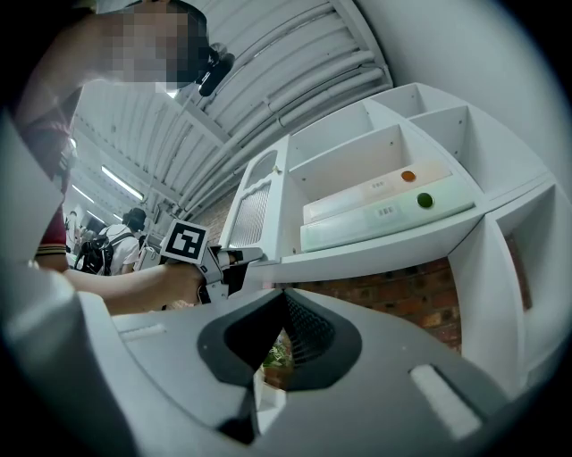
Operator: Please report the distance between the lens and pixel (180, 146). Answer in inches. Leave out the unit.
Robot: 60.1
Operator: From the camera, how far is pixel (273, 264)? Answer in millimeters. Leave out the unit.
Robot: 299
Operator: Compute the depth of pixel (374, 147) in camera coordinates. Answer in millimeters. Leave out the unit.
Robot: 344
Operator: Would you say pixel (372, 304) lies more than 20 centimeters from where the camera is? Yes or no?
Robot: Yes.
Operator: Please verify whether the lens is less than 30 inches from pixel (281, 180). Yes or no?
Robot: Yes.
